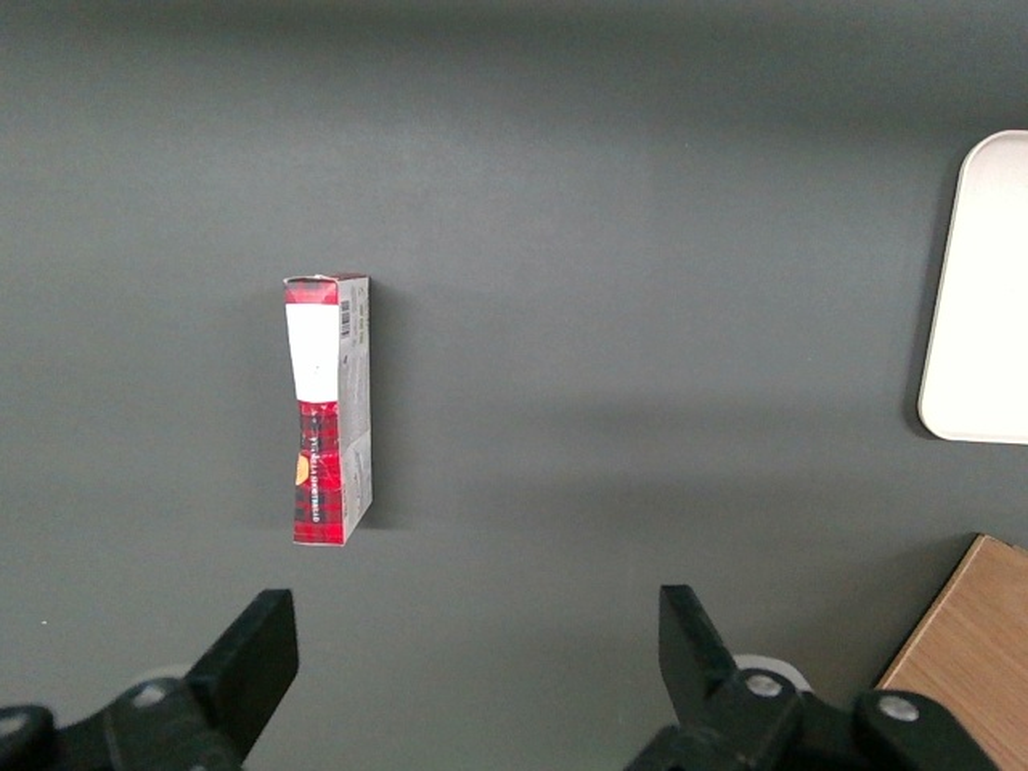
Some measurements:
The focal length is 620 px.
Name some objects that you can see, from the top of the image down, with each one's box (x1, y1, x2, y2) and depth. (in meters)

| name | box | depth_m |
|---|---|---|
| white tray | [919, 130, 1028, 443] | 0.551 |
| red and white box | [284, 273, 373, 546] | 0.437 |
| brown wooden block | [879, 535, 1028, 769] | 0.544 |

